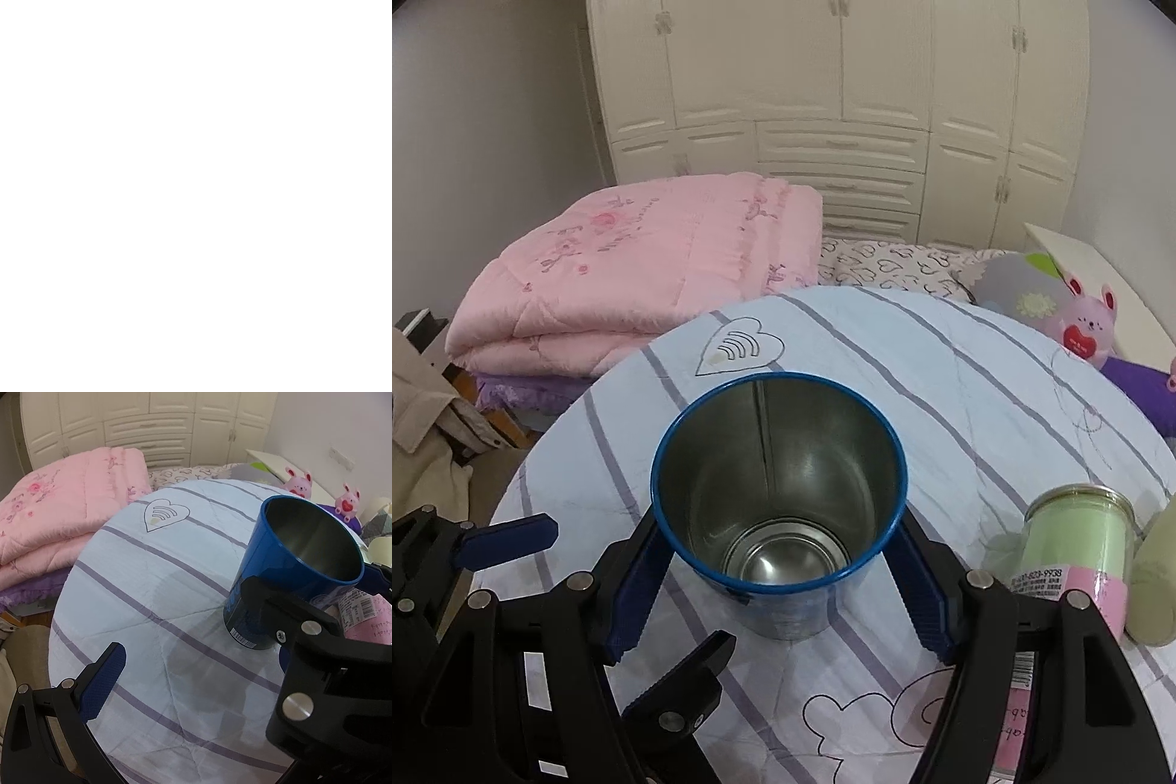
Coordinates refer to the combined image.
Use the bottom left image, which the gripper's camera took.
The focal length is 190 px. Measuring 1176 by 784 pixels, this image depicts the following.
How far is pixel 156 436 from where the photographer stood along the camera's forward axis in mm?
1229

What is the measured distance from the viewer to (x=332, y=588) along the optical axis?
0.071 metres

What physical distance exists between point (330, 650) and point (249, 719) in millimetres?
117

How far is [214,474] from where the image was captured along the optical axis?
1.192 meters

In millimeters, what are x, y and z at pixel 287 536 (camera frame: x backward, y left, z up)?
(-113, -62, 36)

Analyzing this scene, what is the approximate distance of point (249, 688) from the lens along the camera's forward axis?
0.131m

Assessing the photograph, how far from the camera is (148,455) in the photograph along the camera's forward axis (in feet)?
4.499

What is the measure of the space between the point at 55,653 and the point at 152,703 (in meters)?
0.103

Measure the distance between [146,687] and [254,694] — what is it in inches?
3.41

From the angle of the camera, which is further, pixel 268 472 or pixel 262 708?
pixel 268 472

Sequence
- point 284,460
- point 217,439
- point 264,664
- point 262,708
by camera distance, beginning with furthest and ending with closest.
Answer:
point 217,439
point 284,460
point 264,664
point 262,708

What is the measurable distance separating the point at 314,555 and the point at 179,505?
191mm

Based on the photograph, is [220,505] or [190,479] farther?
[190,479]

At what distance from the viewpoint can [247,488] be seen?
11.43 inches

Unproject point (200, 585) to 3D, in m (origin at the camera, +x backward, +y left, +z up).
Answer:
(-0.178, -0.005, 0.002)

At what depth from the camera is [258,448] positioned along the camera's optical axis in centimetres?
148.3

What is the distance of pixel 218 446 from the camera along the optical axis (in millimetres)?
1439
